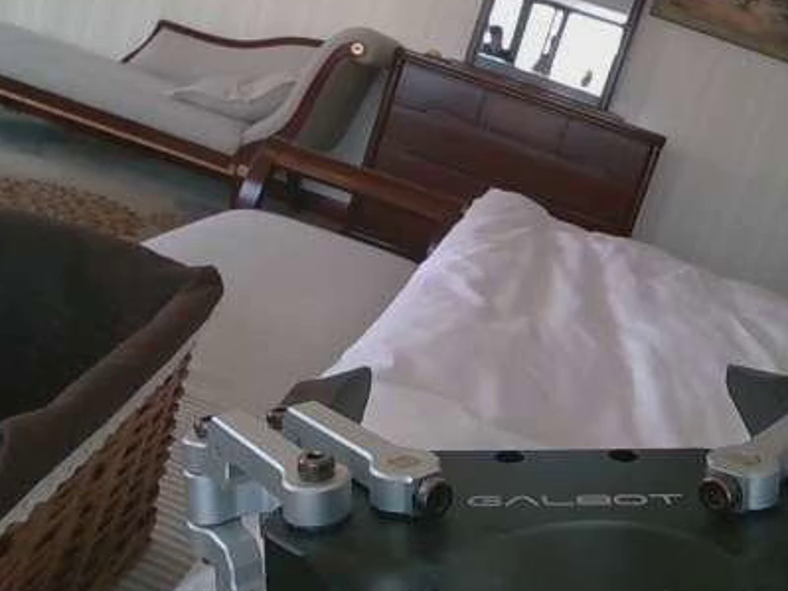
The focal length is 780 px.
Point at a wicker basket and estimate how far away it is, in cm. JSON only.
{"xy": [28, 588], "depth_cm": 38.5}
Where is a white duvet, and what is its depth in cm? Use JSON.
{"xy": [542, 333], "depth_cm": 81.3}
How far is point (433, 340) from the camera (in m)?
0.65
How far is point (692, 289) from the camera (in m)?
1.37
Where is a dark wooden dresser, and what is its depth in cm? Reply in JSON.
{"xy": [459, 129], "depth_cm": 313.6}
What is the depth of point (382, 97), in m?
3.16
